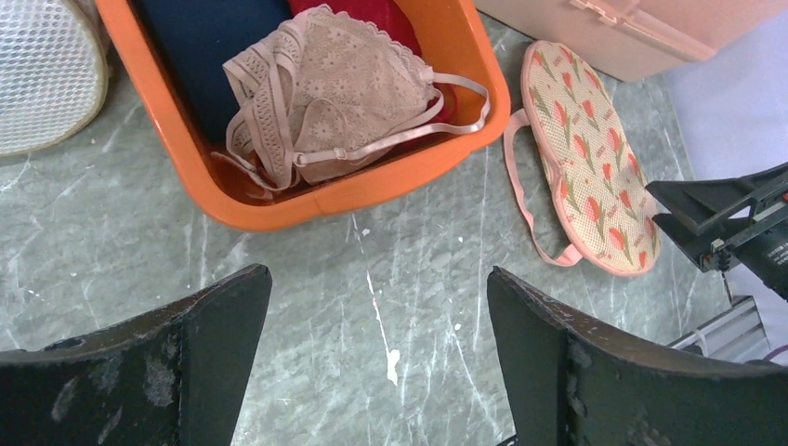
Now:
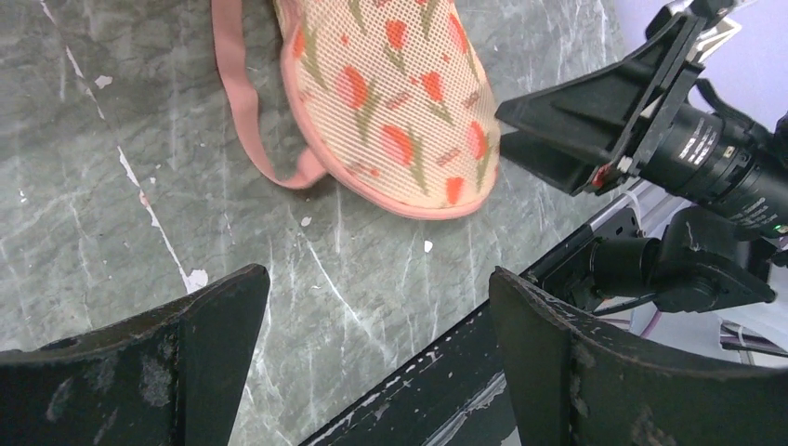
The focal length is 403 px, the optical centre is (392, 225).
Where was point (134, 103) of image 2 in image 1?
[378, 245]
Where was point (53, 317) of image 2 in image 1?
[324, 366]
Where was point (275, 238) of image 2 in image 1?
[438, 335]
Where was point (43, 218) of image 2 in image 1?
[328, 308]
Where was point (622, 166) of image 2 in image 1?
moved
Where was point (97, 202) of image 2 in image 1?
[352, 301]
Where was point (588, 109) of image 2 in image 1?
moved
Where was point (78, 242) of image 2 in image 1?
[341, 323]
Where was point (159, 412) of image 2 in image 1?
on the gripper
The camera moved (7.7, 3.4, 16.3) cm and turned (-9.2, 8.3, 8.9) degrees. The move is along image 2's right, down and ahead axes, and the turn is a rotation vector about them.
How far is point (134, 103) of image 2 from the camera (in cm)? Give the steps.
Same point in image 1: (378, 245)
Lens distortion: small
Without the rotation = (378, 245) rotated by (9.2, -8.3, -8.9) degrees = (317, 187)
Parallax in x = 317 − 134 = 183 px
Pixels from centre = 317 − 392 = -75 px
Depth = (focal length × move right − pixels from centre × move ahead) ÷ parallax = (403 × 7.7 − (-75) × 16.3) ÷ 183 = (3103.1 − (-1222.5)) ÷ 183 = 4325.6 ÷ 183 = 23.6 cm
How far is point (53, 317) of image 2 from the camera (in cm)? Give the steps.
Same point in image 1: (324, 366)
Lens distortion: small
Without the rotation = (324, 366) rotated by (9.2, -8.3, -8.9) degrees = (284, 313)
Parallax in x = 284 − 53 = 231 px
Pixels from centre = 284 − 392 = -108 px
Depth = (focal length × move right − pixels from centre × move ahead) ÷ parallax = (403 × 7.7 − (-108) × 16.3) ÷ 231 = (3103.1 − (-1760.4)) ÷ 231 = 4863.5 ÷ 231 = 21.1 cm
